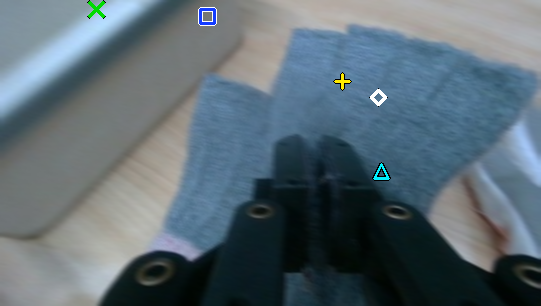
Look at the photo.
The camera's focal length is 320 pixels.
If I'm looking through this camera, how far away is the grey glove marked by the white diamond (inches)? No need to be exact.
around 4 in
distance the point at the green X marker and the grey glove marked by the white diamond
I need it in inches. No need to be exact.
around 14 in
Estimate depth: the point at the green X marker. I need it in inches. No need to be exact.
around 13 in
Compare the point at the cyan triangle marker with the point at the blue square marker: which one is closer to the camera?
the point at the cyan triangle marker
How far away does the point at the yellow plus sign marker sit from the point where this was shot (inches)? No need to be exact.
around 4 in
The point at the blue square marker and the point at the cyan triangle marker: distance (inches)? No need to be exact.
around 8 in
